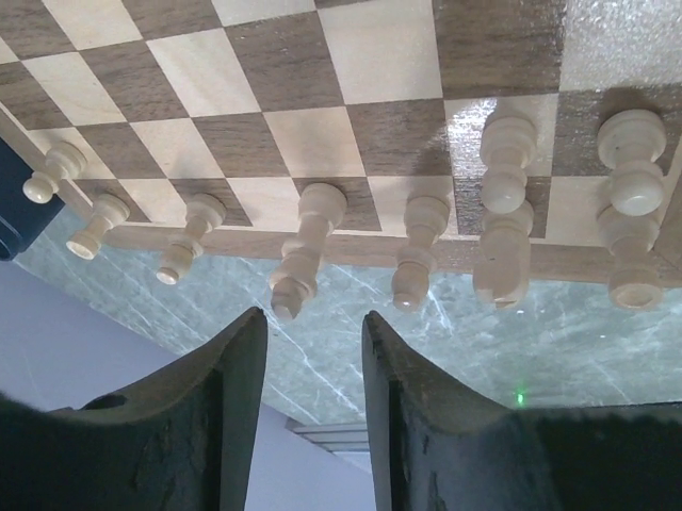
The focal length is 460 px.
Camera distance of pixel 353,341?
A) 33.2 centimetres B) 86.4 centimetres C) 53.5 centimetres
A
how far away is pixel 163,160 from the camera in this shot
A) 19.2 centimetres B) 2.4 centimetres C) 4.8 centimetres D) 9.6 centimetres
A
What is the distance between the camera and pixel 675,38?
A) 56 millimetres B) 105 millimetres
B
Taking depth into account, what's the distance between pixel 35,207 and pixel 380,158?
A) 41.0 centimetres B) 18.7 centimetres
B
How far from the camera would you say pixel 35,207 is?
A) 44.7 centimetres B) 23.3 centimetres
B
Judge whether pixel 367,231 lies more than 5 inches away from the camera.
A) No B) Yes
B
